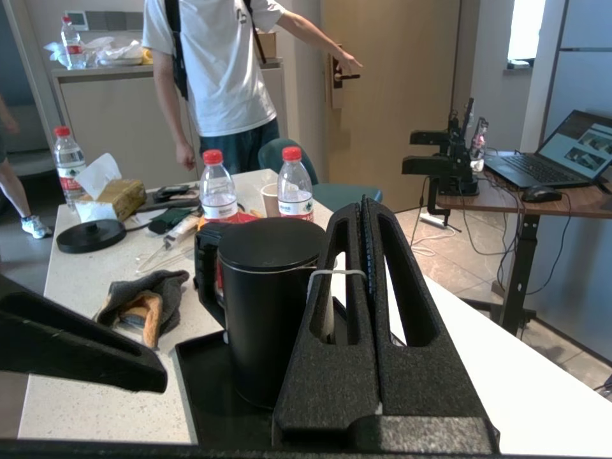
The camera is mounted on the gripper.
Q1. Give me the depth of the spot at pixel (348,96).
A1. Looks like 2.41 m.

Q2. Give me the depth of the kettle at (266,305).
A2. Looks like 0.42 m.

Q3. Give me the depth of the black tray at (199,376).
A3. Looks like 0.53 m.

